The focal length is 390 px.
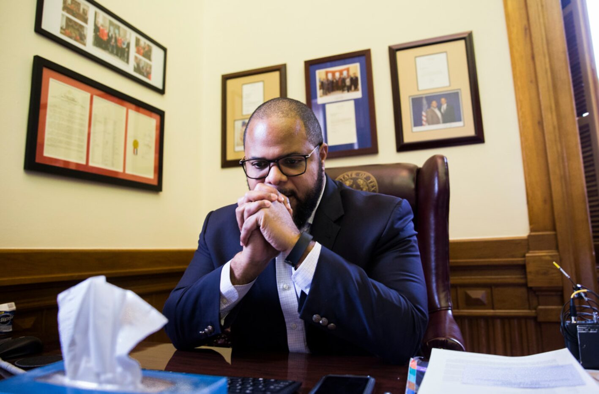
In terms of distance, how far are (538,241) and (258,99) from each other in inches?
72.4

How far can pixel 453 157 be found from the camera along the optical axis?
220cm

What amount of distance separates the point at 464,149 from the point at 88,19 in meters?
2.02

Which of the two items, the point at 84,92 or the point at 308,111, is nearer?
the point at 308,111

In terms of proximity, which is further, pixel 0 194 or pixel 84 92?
pixel 84 92

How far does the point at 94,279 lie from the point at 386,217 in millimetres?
995

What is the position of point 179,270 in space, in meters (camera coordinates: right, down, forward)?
(-0.69, 0.42, 2.27)

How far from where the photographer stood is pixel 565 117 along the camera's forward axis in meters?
2.02

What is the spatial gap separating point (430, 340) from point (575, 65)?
2.10 m

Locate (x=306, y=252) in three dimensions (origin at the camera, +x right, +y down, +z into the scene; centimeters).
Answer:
(2, 14, 100)

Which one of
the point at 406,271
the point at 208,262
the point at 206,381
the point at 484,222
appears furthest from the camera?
the point at 484,222

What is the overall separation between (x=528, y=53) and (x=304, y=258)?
189 centimetres

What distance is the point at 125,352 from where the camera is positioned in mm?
424

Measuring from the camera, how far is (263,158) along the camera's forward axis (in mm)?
1332

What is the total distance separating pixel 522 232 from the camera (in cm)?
206

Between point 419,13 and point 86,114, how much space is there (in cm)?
192

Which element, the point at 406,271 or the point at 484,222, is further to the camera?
the point at 484,222

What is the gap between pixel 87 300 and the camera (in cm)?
45

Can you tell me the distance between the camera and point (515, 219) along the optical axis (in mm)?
2074

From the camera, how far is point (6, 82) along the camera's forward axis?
4.91 ft

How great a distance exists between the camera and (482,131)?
214 cm

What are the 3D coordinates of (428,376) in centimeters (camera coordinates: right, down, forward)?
(23, 32, 70)

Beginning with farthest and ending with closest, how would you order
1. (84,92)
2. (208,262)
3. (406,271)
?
(84,92) > (208,262) > (406,271)
